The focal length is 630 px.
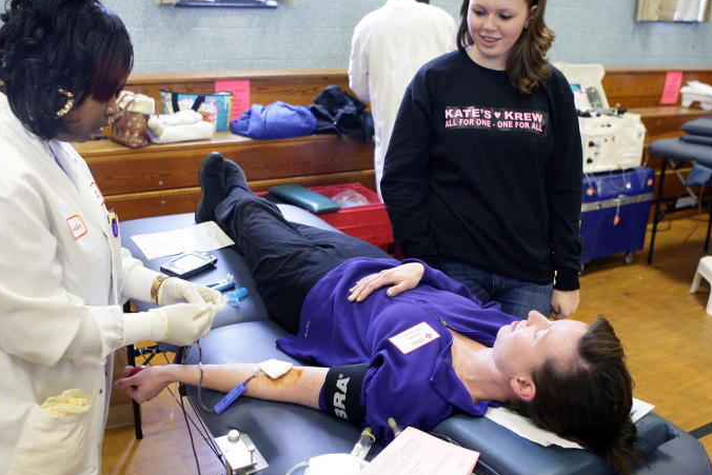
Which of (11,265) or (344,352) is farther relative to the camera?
(344,352)

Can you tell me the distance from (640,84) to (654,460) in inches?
173

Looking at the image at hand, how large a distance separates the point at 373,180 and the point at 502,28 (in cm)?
219

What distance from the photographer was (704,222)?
15.7ft

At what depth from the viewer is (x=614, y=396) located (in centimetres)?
120

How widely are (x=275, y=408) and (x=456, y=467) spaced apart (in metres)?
0.43

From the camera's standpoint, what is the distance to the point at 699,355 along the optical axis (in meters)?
2.86

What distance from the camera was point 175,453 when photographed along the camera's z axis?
2.14m

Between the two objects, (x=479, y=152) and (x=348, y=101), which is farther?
(x=348, y=101)

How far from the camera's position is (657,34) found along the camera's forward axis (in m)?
5.42

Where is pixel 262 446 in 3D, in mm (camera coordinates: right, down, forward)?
(-191, 426, 1279)

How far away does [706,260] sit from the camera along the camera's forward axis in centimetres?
340

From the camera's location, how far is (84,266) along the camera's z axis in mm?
1125

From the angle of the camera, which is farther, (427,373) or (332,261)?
(332,261)

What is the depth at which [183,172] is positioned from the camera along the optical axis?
313 cm

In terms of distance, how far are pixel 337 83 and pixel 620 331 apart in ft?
6.93

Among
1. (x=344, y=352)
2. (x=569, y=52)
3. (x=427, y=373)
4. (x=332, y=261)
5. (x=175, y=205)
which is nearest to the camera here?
(x=427, y=373)

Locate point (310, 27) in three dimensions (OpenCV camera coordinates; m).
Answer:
(-0.28, -1.29, 3.85)

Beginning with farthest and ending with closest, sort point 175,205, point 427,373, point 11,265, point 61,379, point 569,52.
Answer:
point 569,52 → point 175,205 → point 427,373 → point 61,379 → point 11,265

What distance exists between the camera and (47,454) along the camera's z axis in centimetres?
107

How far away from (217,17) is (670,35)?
159 inches

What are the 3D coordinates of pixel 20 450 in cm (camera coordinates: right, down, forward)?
(-57, 36, 106)

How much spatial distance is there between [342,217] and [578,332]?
192 centimetres
